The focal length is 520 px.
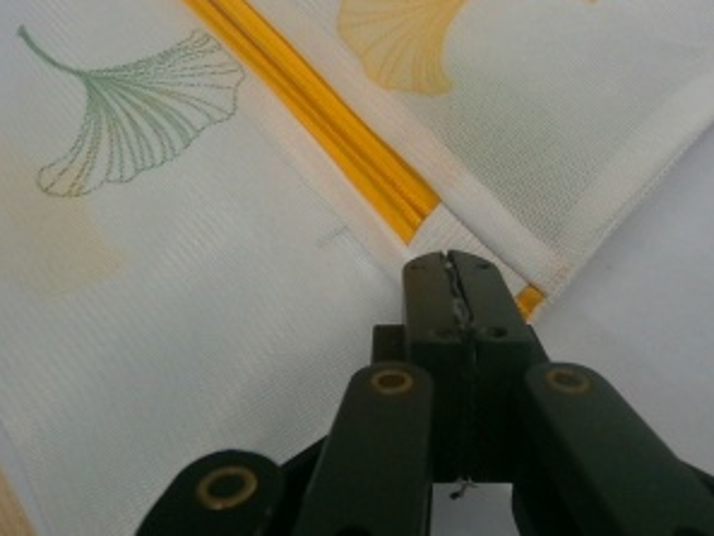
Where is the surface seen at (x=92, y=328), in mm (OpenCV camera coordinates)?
(-52, 12, 108)

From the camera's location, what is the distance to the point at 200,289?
0.107 m

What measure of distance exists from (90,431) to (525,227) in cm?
9.1

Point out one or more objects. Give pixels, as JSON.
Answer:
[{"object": "orange band", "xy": [313, 109]}]

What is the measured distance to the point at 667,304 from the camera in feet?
0.352

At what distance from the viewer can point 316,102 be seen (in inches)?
5.31

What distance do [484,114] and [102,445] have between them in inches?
4.28

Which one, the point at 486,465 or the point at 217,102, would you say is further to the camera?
the point at 217,102

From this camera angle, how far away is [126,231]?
116 millimetres

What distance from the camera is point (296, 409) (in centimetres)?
10.0

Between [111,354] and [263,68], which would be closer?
[111,354]

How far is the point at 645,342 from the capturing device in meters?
0.106

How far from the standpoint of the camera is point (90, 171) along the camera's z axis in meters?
0.125

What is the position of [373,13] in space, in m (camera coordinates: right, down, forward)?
(0.005, -0.070, 0.143)

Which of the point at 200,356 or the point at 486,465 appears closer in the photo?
the point at 486,465

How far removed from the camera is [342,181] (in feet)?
0.364

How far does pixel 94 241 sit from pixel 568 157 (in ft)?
0.353

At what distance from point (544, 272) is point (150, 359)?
0.077 m
